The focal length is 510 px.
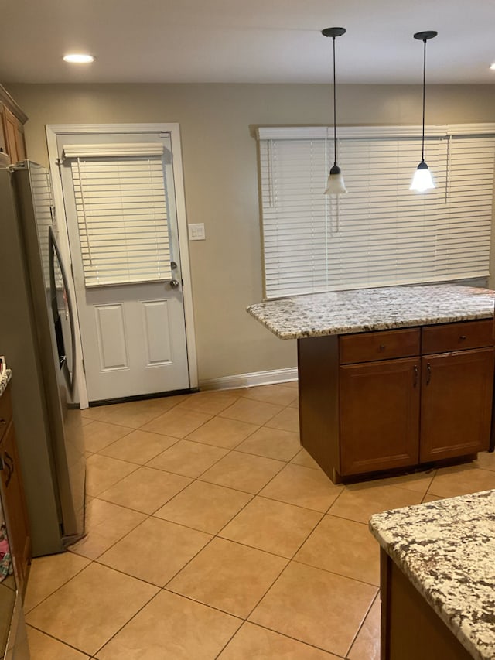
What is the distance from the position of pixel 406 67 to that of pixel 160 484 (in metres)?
3.26

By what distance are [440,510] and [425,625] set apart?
0.70 feet

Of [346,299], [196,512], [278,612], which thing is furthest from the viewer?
[346,299]

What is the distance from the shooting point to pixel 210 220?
13.1 feet

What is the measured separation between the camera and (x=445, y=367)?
2.64 meters

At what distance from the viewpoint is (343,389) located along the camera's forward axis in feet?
8.25

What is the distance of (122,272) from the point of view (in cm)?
388

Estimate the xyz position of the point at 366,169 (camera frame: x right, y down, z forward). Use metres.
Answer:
(0.98, -1.32, 4.21)

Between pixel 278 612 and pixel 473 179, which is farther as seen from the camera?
pixel 473 179

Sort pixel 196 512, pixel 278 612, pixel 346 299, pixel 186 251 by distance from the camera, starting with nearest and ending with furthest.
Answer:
pixel 278 612
pixel 196 512
pixel 346 299
pixel 186 251

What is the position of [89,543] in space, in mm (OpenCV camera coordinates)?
(-724, 977, 2340)

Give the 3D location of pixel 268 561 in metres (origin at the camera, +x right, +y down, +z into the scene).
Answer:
(0.09, 0.97, 2.16)

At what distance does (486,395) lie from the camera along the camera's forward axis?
2746 mm

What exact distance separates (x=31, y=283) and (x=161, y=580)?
131 centimetres

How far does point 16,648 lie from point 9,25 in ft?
8.48

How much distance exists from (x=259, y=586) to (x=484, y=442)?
1.53m

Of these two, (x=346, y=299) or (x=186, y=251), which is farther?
(x=186, y=251)

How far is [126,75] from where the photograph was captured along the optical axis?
3.42m

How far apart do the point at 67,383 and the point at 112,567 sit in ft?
2.79

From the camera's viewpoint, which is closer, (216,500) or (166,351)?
(216,500)

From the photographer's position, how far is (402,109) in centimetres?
421

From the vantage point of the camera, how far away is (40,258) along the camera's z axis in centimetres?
207

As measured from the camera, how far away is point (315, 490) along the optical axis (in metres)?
2.66
